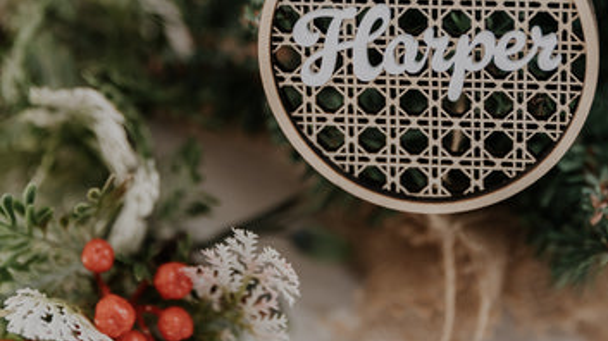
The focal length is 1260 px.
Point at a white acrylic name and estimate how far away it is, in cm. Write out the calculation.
Pixel: (410, 49)
Edge pixels: (293, 38), (558, 55)
Size in the image = √((558 − 293)² + (55 − 38)²) = 266 px
Physical size ≈ 6.8 cm
Depth = focal length × physical size / size in the image = 1260 × 6.8 / 266 = 32.2 cm
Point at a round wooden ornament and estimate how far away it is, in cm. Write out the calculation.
Pixel: (428, 50)
Edge pixels: (266, 9), (593, 88)
Size in the image = √((593 − 266)² + (88 − 9)²) = 336 px
Physical size ≈ 8.7 cm
Depth = focal length × physical size / size in the image = 1260 × 8.7 / 336 = 32.6 cm
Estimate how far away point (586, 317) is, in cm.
38.3
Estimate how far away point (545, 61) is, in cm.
31.9
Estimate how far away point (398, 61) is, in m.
0.326
